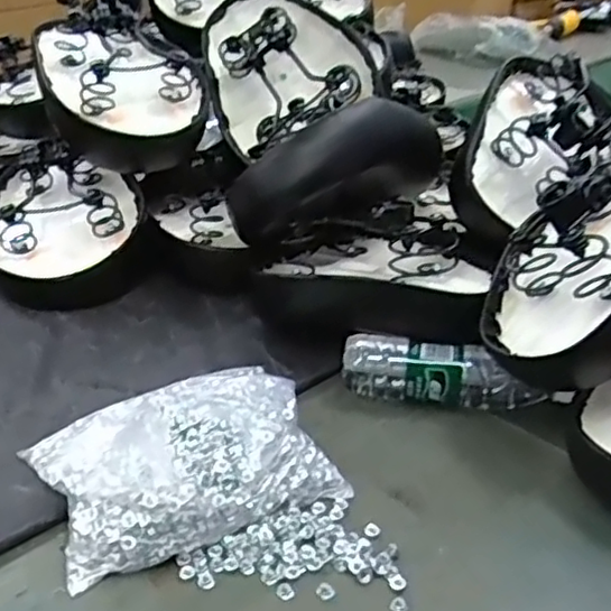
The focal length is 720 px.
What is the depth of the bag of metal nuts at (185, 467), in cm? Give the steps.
Endpoints: (65, 578), (345, 479)
True size ~ 26.7 cm
Apparent size = sqrt((345 - 65)**2 + (578 - 479)**2) = 297 px
Depth = focal length * true size / apparent size = 720 * 26.7 / 297 = 64.7 cm
